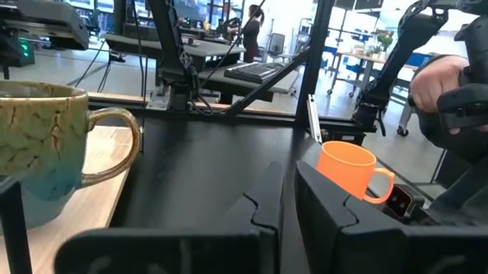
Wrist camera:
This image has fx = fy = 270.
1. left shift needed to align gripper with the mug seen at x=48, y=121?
Yes
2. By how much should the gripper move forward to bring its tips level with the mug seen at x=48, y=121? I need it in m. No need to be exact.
0.08
